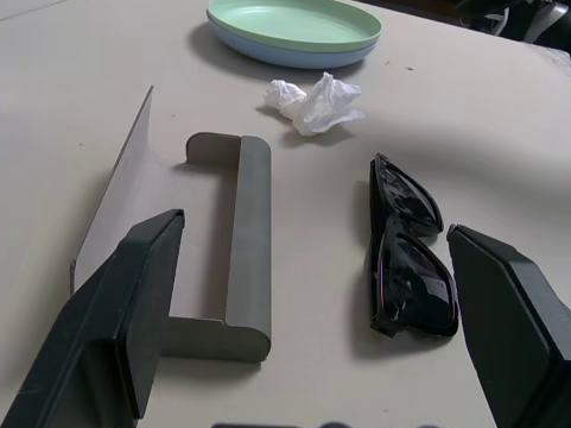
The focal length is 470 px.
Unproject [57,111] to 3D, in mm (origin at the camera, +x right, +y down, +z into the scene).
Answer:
(-174, -79, 350)

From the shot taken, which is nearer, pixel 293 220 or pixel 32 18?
pixel 293 220

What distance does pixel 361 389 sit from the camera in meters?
0.22

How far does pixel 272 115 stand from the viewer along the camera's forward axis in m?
0.39

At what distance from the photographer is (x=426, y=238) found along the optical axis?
0.994ft

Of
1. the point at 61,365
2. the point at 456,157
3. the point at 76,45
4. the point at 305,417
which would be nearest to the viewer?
the point at 61,365

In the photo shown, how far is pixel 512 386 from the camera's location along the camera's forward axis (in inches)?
3.57

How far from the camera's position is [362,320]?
0.25 m

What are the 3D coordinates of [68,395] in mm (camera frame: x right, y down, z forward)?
(-33, 27, 69)

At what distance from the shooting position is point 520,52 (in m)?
0.62

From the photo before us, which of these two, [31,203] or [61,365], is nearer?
[61,365]

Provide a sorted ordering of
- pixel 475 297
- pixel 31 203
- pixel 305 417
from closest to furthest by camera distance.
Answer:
pixel 475 297
pixel 305 417
pixel 31 203

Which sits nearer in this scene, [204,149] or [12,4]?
[204,149]

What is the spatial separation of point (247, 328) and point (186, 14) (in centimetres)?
46.3

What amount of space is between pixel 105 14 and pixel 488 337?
1.766 ft

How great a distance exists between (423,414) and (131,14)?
19.84 inches

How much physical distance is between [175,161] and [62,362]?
26.3 cm

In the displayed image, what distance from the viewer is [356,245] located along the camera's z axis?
0.29 meters

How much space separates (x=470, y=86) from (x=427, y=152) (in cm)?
17.3

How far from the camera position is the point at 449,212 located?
1.085 ft

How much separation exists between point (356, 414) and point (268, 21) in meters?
0.47

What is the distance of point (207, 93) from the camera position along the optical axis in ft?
1.33

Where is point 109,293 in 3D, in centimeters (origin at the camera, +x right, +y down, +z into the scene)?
(-3.3, 1.5, 8.6)
